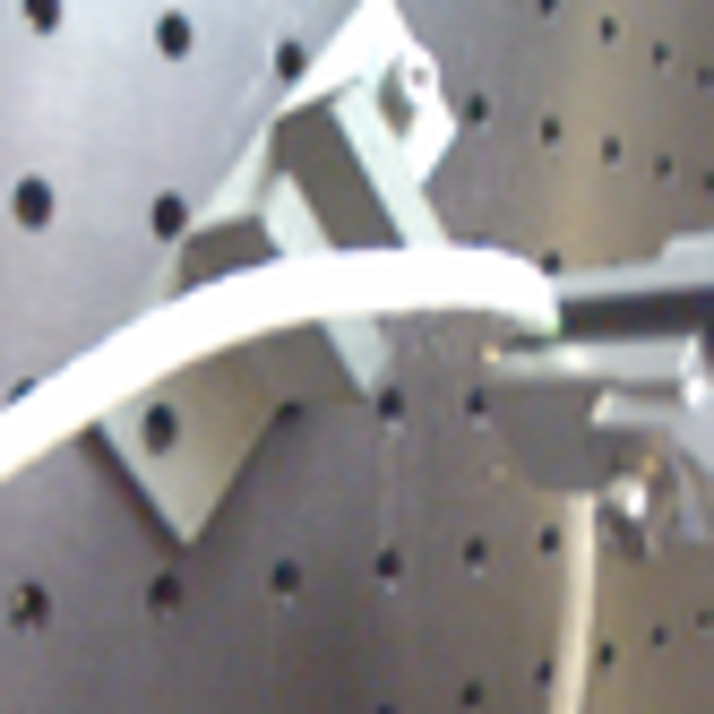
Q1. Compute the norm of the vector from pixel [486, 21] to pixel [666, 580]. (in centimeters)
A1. About 12.6cm

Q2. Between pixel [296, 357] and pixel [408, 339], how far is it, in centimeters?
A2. About 4.2cm

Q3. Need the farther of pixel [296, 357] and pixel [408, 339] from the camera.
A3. Pixel [408, 339]

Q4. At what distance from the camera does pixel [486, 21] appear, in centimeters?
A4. About 19.7cm

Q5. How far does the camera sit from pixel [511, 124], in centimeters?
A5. About 20.2cm

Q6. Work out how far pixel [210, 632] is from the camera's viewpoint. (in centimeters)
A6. About 15.6cm

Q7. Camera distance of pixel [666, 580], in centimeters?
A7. About 24.1cm

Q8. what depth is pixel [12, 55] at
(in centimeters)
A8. About 13.4cm

